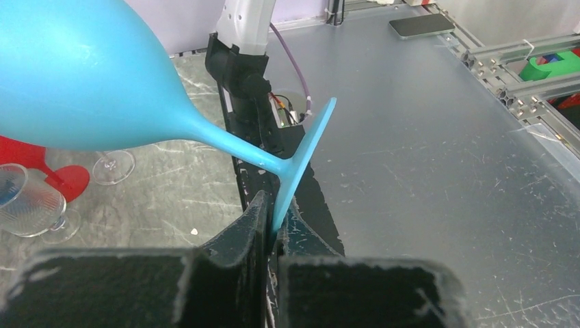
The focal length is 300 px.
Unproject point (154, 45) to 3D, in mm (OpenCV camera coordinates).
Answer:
(-56, -50, 122)

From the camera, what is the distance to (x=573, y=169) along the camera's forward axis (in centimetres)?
46.1

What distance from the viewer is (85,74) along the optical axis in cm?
10.4

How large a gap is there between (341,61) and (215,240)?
59.8 cm

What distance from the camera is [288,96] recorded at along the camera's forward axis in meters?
0.562

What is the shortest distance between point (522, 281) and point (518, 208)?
11.0 cm

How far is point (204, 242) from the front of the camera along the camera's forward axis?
0.406 m

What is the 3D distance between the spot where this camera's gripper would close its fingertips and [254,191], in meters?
0.303

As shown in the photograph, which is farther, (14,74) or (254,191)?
(254,191)

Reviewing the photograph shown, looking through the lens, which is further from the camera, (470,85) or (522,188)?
(470,85)

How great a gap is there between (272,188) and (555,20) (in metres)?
1.696

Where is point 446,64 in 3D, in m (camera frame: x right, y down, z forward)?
(0.329, -0.213, 0.613)

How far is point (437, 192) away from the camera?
440 millimetres

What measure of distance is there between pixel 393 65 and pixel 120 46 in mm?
597

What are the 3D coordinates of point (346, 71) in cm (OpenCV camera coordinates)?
(11.7, -19.3, 60.3)

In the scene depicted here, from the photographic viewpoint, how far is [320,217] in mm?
418

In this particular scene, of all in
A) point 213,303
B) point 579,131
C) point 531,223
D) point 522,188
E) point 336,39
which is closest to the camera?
point 213,303

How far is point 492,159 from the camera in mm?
474

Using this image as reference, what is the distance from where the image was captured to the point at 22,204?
335 millimetres

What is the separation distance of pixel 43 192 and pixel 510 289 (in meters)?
0.588

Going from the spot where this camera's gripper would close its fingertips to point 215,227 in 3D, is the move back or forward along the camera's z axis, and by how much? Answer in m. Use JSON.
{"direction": "forward", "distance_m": 0.269}

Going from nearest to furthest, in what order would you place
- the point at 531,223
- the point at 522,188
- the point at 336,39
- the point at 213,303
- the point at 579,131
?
the point at 213,303, the point at 531,223, the point at 522,188, the point at 579,131, the point at 336,39

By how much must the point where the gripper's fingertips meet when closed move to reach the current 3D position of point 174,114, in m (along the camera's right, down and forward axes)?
(-0.041, -0.039, -0.028)

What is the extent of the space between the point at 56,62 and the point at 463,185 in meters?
0.493

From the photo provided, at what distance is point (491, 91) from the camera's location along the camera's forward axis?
0.566 m

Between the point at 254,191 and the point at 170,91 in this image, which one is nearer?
the point at 170,91

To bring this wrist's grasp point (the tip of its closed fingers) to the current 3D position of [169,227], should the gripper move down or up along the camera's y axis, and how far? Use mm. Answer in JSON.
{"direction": "down", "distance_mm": 70}
